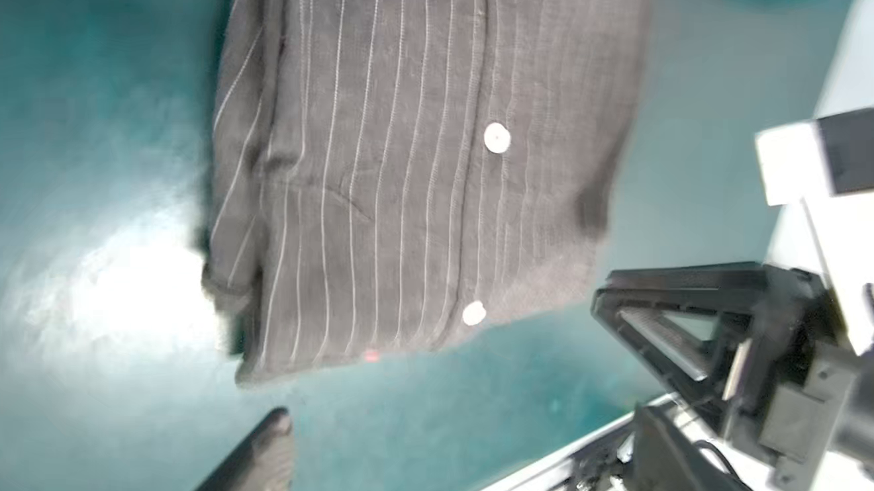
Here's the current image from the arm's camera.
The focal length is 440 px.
Measured against the claw, the whole folded shirt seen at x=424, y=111 lies left.
To face the whole folded shirt head-on, the arm should shift in its camera frame up.
Depth-wise, along the approach, the whole folded shirt lies in front of the fingers by 12.6 centimetres.
